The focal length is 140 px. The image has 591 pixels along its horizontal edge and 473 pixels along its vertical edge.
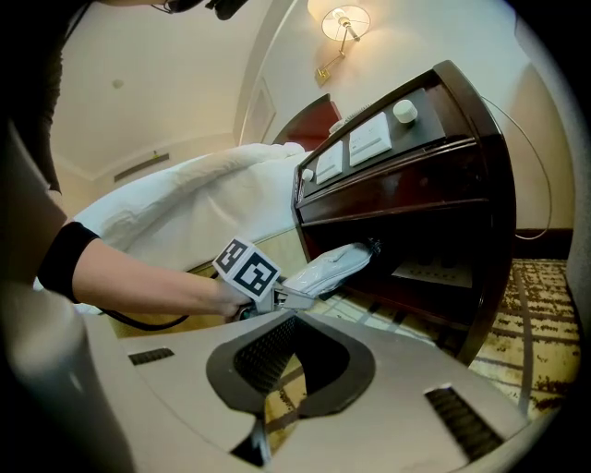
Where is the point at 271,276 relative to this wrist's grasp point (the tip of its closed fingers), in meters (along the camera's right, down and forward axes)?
(-0.031, 0.005, 0.107)

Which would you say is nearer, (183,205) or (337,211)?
(337,211)

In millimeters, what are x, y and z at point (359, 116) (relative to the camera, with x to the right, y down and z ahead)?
(134, -256, 218)

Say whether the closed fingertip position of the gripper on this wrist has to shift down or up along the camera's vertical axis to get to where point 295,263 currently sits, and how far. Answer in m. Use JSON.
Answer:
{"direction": "down", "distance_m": 0.039}

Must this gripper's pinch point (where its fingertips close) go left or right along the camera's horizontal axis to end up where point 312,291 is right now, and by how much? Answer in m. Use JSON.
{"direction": "right", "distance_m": 0.046}

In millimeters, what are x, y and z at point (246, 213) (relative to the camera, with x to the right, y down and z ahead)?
(-163, -86, 442)

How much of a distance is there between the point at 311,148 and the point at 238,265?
1.053 metres

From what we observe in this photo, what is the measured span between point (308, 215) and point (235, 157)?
0.312 metres

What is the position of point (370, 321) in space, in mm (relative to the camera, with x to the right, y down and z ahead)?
(214, 233, 332)

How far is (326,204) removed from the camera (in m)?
0.330

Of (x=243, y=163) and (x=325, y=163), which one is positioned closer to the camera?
(x=325, y=163)

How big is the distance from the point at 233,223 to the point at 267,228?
0.116 meters

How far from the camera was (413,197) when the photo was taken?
0.158 metres

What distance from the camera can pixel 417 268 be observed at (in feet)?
0.970

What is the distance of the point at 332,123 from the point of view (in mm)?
694

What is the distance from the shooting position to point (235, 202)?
0.425 meters

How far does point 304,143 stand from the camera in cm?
96.7

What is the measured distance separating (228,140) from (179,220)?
138.93 inches

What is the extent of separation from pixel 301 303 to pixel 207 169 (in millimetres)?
445

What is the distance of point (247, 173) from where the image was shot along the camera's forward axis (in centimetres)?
44.0

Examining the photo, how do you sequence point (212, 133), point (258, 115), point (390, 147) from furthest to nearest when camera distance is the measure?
point (212, 133) → point (258, 115) → point (390, 147)

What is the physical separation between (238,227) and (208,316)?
0.311m

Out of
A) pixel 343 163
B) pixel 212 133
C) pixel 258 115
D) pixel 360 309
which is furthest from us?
pixel 212 133

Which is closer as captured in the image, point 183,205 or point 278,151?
point 183,205

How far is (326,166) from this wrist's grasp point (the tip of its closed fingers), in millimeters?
311

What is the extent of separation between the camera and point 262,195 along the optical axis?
46.7 cm

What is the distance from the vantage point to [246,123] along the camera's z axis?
187.1 cm
